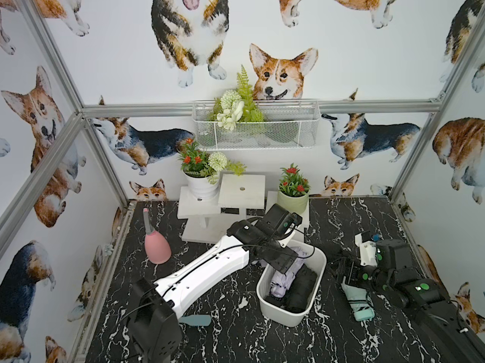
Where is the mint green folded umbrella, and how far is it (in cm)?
(358, 298), 90.1 cm
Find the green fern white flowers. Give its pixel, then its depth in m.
(233, 106), 0.807 m
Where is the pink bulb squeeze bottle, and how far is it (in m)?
(158, 250), 0.998 m
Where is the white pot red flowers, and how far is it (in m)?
(201, 173), 0.905 m
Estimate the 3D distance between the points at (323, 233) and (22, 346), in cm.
99.4
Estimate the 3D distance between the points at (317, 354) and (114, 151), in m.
1.00
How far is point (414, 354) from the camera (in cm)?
83.6
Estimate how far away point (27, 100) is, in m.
0.73
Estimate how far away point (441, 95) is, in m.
0.93
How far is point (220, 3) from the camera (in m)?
0.75
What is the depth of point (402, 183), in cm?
119.9
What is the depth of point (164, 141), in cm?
105.5
